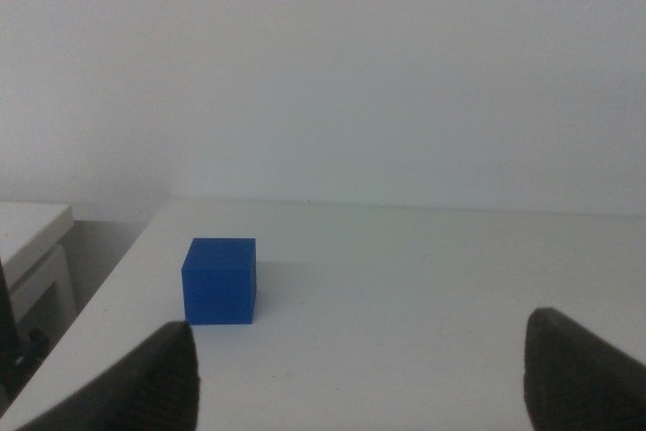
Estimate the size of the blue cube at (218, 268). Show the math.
Real size: about 6.9 cm
Edges: (218, 238), (218, 323)
Size in the image = 323 - 238 = 85 px
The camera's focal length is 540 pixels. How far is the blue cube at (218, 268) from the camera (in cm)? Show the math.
Distance = focal length * real size / size in the image = 540 * 6.9 / 85 = 43.8 cm
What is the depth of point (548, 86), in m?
0.59
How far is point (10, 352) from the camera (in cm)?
47.4
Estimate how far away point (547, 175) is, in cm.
63.4
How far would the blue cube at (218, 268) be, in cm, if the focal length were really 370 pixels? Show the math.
Distance = focal length * real size / size in the image = 370 * 6.9 / 85 = 30.0 cm
